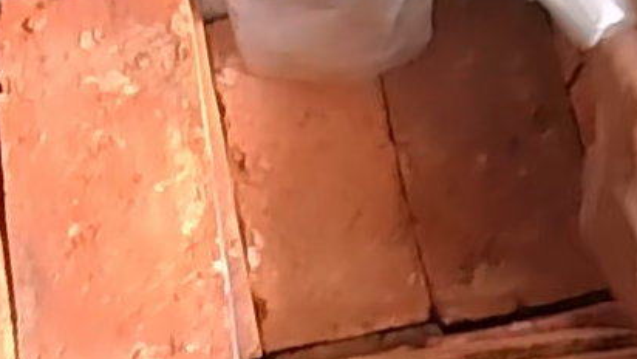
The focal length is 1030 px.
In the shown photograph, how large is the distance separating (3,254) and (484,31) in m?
0.288

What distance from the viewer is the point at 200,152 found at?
470mm

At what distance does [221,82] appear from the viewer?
0.567 meters

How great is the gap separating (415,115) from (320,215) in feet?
0.252

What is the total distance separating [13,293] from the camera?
45.8 cm

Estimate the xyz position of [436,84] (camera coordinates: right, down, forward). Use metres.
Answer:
(0.065, -0.053, 0.578)

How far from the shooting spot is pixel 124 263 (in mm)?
462

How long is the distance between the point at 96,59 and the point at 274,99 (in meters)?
0.128

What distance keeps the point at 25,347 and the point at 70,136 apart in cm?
9.7

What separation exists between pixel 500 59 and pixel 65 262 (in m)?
0.268

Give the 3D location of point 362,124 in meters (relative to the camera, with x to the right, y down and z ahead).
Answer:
(0.024, -0.031, 0.575)

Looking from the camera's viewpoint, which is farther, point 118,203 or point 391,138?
point 391,138

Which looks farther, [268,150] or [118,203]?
[268,150]

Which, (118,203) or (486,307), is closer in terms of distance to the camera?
(118,203)

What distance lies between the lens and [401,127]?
57.6 cm

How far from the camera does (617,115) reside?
1.288 feet

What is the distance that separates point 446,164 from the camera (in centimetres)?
57.4

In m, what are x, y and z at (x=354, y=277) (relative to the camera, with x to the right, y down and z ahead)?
(0.019, 0.053, 0.562)

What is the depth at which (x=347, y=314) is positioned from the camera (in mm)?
558

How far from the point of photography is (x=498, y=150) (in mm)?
576

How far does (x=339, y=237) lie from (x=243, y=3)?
14.1 centimetres
